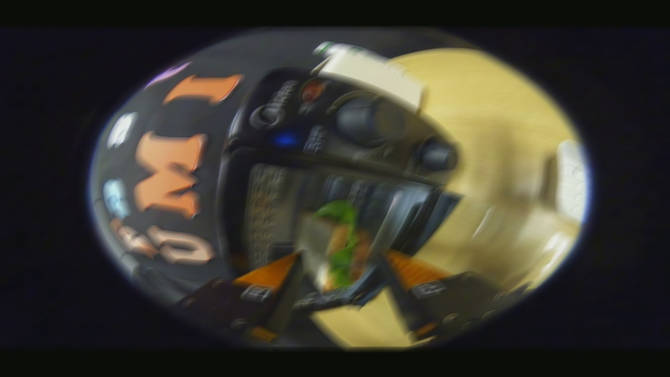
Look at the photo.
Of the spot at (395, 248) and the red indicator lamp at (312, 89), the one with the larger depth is the spot at (395, 248).
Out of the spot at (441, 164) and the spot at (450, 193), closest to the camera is the spot at (441, 164).
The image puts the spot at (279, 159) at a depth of 8.4 centimetres.
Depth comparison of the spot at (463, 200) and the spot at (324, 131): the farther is the spot at (463, 200).
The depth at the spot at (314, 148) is 8.5 centimetres.
